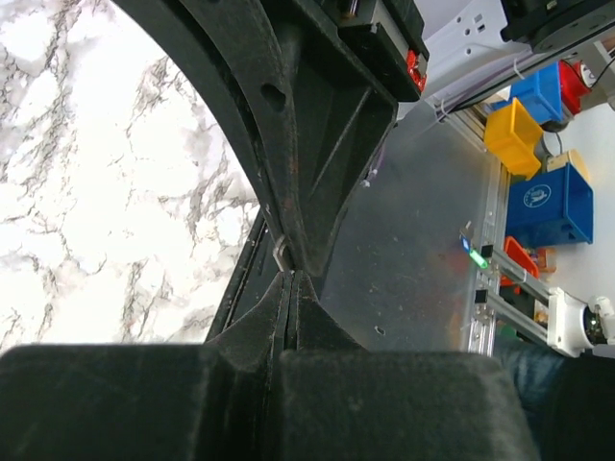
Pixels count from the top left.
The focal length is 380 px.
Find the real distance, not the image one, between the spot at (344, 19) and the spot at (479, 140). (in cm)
95 cm
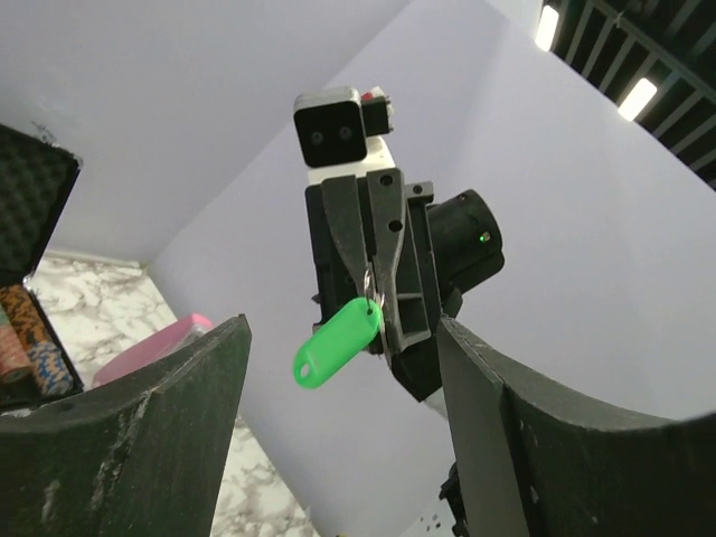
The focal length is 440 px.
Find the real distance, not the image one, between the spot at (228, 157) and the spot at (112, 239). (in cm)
30 cm
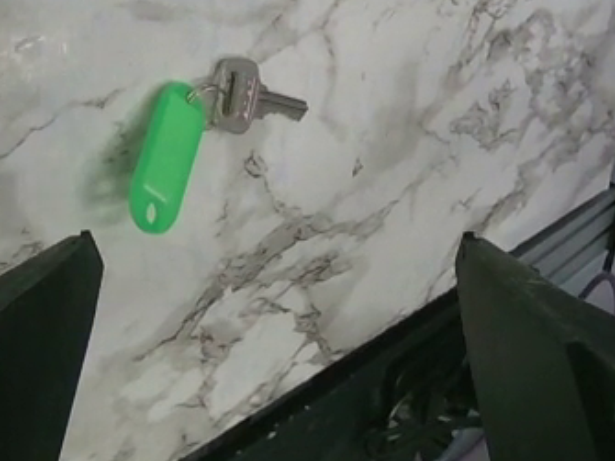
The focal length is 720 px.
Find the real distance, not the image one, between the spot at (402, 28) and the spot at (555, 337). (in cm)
24 cm
